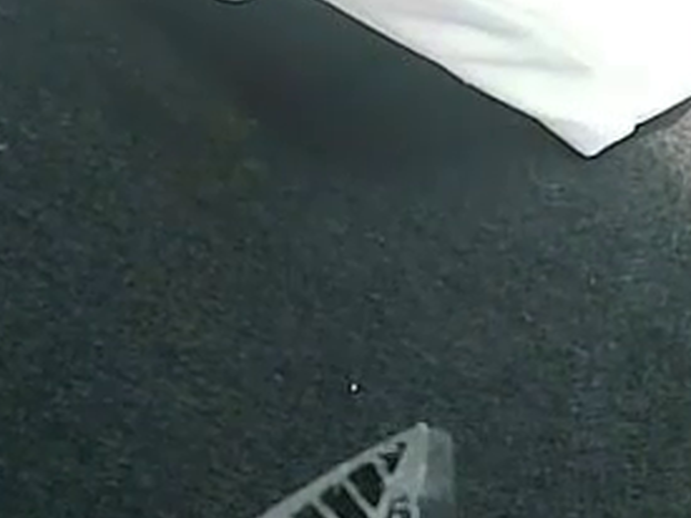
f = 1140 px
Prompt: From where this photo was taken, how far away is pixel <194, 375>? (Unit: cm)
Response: 21.0

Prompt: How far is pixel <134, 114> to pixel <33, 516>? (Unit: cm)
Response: 7.5

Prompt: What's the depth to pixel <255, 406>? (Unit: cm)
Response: 21.1

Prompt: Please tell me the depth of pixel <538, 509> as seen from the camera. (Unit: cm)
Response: 21.2

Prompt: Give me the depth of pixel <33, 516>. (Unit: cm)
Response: 21.5

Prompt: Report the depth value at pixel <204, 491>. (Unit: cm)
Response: 21.3

